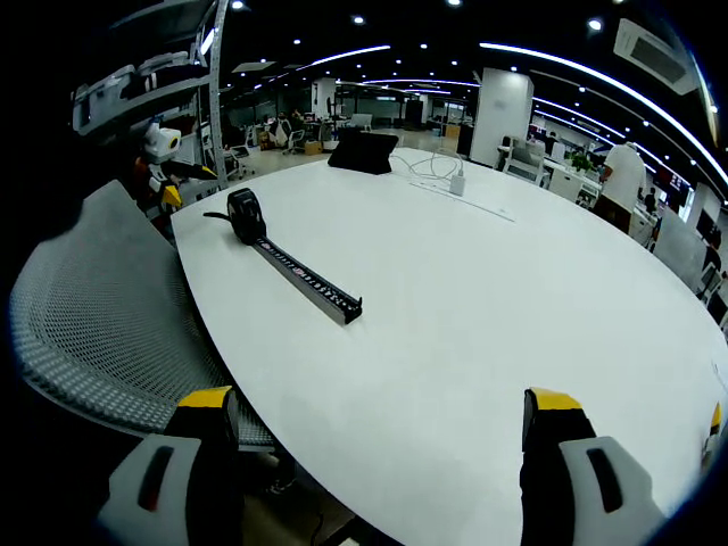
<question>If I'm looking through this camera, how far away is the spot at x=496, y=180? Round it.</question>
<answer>About 78 centimeters</answer>
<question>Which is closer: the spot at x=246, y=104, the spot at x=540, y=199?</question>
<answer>The spot at x=540, y=199</answer>
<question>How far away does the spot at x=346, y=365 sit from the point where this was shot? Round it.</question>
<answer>About 21 centimeters</answer>
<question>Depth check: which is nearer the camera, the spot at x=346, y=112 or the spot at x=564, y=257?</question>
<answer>The spot at x=564, y=257</answer>
